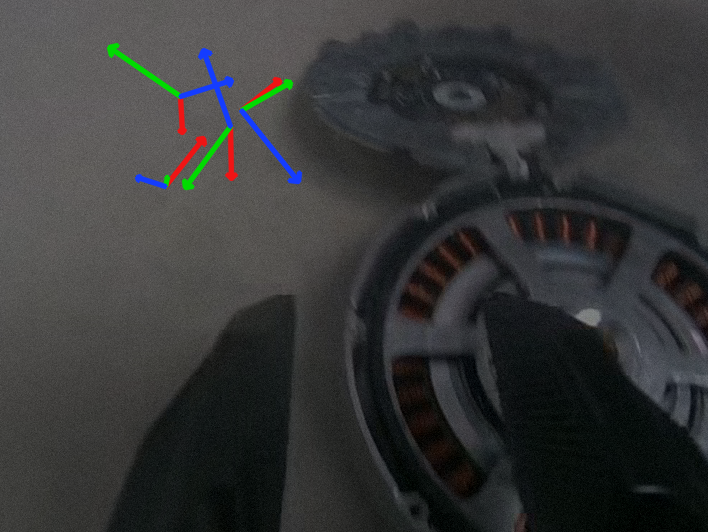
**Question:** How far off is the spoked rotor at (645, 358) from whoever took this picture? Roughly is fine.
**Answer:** Roughly 5 inches.

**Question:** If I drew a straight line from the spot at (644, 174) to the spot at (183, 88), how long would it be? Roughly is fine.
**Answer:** Roughly 6 inches.

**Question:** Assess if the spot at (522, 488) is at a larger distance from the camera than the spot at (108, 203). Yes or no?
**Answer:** No.

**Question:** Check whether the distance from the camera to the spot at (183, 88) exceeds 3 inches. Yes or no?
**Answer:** Yes.

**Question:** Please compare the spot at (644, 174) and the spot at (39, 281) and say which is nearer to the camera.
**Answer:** The spot at (39, 281).

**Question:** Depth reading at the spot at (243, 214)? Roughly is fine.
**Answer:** Roughly 6 inches.

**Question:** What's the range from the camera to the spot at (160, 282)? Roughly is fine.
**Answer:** Roughly 6 inches.

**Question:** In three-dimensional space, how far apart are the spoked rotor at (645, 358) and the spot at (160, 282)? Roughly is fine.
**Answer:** Roughly 5 inches.

